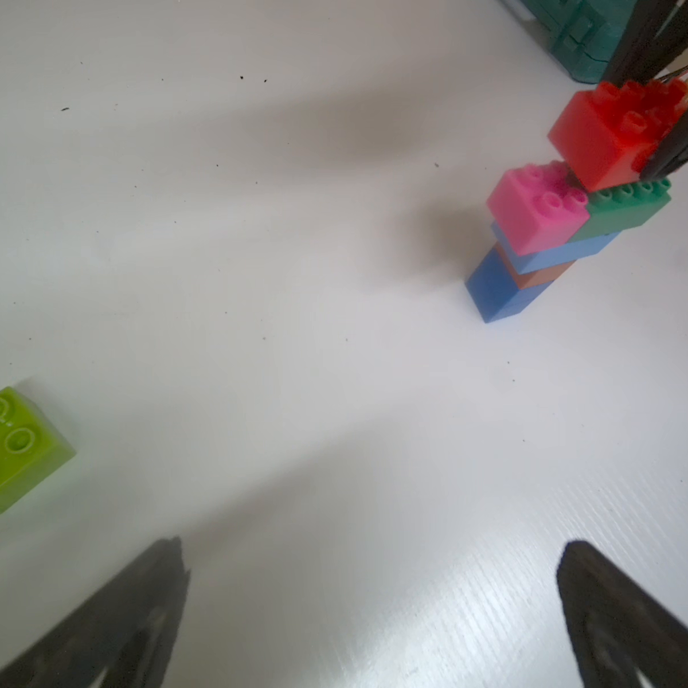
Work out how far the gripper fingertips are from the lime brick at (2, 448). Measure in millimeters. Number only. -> 149
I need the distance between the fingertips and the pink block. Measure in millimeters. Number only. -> 150
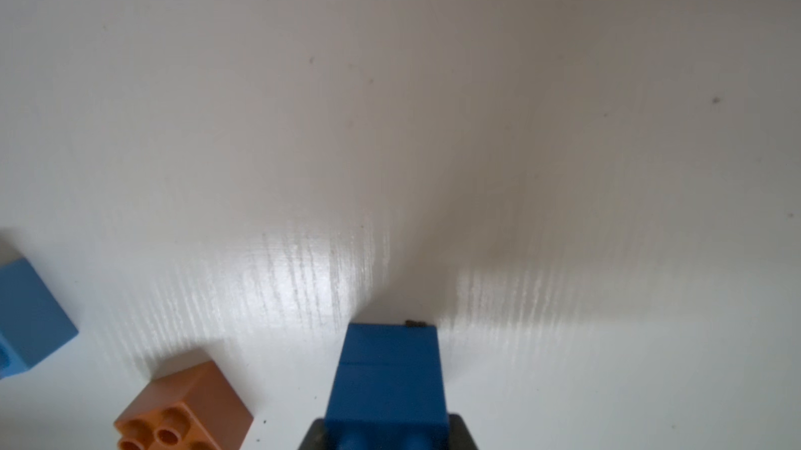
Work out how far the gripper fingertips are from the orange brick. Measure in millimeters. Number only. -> 71
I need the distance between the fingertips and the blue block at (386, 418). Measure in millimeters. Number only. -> 19
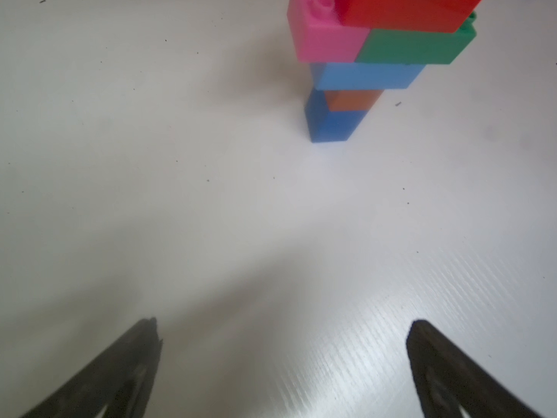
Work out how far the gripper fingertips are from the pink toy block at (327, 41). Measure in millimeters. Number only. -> 115
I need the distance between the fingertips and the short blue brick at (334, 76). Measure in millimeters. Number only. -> 115
